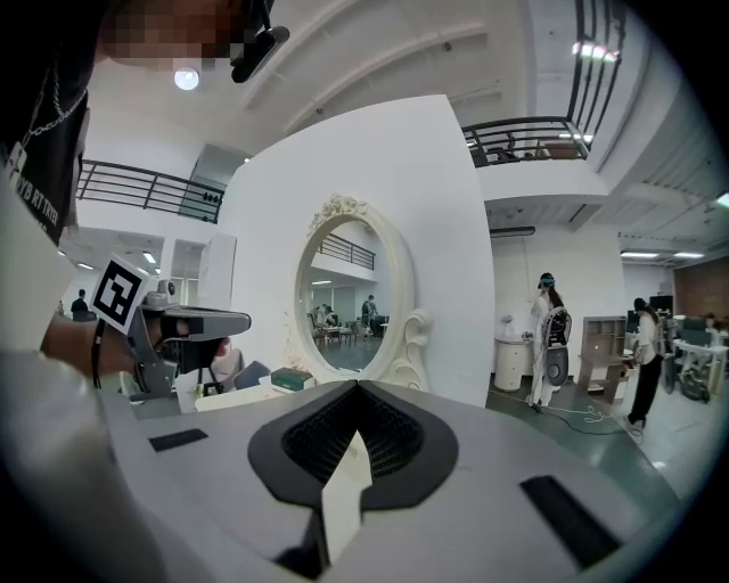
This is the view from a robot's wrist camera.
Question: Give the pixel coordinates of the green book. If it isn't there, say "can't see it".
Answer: (292, 378)

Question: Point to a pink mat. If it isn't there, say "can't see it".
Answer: can't see it

